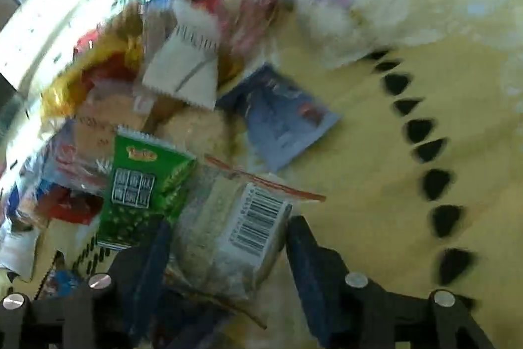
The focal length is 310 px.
- For this photo, is the green packet near 150,174 or the blue cookie packet near 285,120 closer to the camera?
- the green packet
- How far is the blue cookie packet near 285,120 away from the green packet near 150,174? (Unit: centimetres) A rough figure will do.
- 8cm
- Measure the width of the blue cookie packet near 285,120 from the image. (Unit: centimetres) A rough figure will do.
- 4cm
